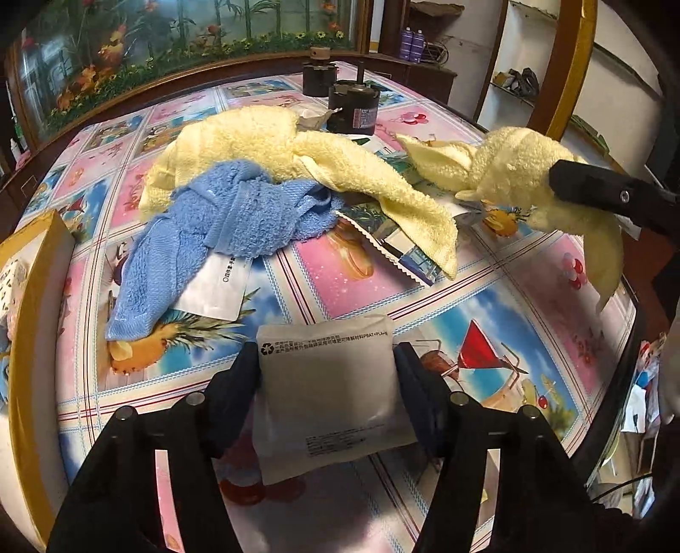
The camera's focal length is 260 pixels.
(1) Would the spot at <412, 95> be more than 0.53 metres from the camera in this shot?
A: No B: Yes
Solution: A
(2) the fruit-patterned plastic tablecloth at <349, 272> or the spot at <455, 119> nearer to camera
A: the fruit-patterned plastic tablecloth at <349, 272> B: the spot at <455, 119>
Solution: A
(3) Which is farther from the spot the photo was taken from, the black cylindrical motor at <354, 109> or the crumpled blue terry towel at <230, 221>?
A: the crumpled blue terry towel B: the black cylindrical motor
Solution: B
(4) Does the spot at <223, 367> lie farther from the camera than the spot at <487, 290>?
A: No B: Yes
Solution: A
(5) how far is it the crumpled blue terry towel at <230, 221> to the fruit-patterned plastic tablecloth at <349, 272>
A: 0.076 metres B: 0.044 metres
Solution: A
(6) Could you estimate how far the spot at <253, 178> is from the camera?
A: 0.461 metres B: 0.853 metres C: 0.250 metres D: 0.135 metres
Solution: D
